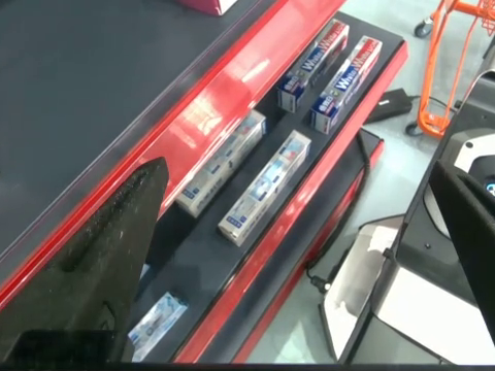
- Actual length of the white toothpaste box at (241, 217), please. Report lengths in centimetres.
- Around 24.2 cm
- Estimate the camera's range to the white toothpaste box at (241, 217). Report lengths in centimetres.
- Around 57.2 cm
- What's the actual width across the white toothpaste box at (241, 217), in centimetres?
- Around 4.8 cm
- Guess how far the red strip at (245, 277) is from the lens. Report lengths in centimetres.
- Around 60.3 cm
